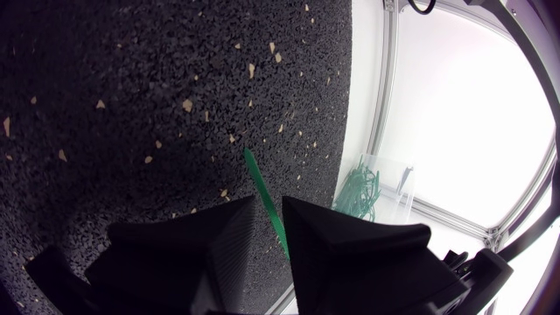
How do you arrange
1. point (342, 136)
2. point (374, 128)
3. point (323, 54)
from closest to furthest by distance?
1. point (323, 54)
2. point (342, 136)
3. point (374, 128)

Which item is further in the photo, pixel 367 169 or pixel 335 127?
pixel 367 169

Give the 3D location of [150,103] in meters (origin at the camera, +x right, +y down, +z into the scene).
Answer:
(-0.044, -0.016, 0.062)

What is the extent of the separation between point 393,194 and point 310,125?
348mm

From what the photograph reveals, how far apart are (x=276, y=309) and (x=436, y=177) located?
689 millimetres

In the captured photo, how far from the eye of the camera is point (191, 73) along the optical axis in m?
0.071

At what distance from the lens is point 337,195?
1.392 feet

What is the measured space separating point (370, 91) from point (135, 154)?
1.522ft

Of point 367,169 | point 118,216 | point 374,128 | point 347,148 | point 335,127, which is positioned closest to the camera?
point 118,216

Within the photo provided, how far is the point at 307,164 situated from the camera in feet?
0.647

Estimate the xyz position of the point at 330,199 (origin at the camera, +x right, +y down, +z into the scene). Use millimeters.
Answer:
(107, 94, 345)

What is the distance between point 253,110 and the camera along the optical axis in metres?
0.108

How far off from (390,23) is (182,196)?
584 millimetres

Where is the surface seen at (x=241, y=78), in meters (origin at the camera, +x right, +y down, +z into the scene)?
(-0.015, -0.034, 0.093)

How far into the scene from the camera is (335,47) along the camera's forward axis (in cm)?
16.4

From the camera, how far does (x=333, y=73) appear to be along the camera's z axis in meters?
0.178

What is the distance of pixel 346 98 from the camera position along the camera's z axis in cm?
23.1

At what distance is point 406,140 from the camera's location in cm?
56.9

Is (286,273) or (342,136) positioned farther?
(286,273)

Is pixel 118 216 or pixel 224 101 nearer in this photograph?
pixel 118 216

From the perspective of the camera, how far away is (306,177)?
0.207m

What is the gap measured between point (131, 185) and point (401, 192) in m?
0.482

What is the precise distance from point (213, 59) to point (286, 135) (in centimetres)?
8.3
